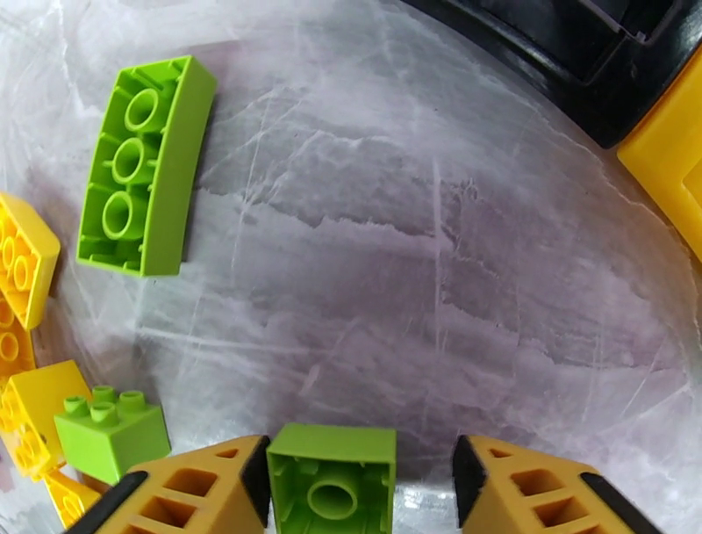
Prompt: distance from camera to point (x=210, y=87)?
Response: Roughly 98mm.

Prompt: distance the small green brick seen at (x=331, y=479) and point (x=210, y=87)
Response: Roughly 115mm.

Prompt: Tell me if the small green brick seen at (x=331, y=479) is farther away than point (x=118, y=313). Reply YES or NO.
Response: NO.

Prompt: What is the depth separation between point (x=467, y=17) and point (x=270, y=176), the farther of the two?
Response: Roughly 35mm.

Prompt: depth of point (x=519, y=223)
Response: Roughly 97mm.

